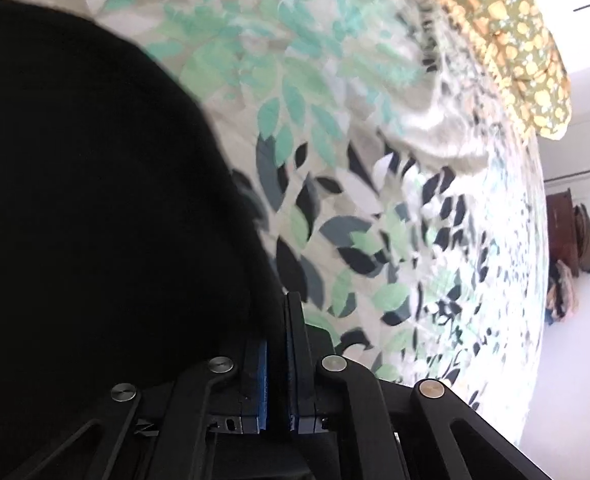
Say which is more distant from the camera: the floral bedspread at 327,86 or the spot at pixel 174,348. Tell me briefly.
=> That would be the floral bedspread at 327,86.
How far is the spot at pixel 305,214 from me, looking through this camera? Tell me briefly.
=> Around 21.3 cm.
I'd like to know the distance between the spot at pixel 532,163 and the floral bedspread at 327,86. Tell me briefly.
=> I get 98.1 cm.
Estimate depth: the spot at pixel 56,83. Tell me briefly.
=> 10.8 cm, roughly.
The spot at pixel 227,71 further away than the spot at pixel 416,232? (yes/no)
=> no
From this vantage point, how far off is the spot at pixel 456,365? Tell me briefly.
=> Approximately 32.7 cm.
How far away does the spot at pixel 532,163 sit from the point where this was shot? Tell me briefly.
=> 81.7 cm from the camera.
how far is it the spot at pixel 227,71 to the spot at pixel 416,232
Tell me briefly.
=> They're about 22.8 cm apart.
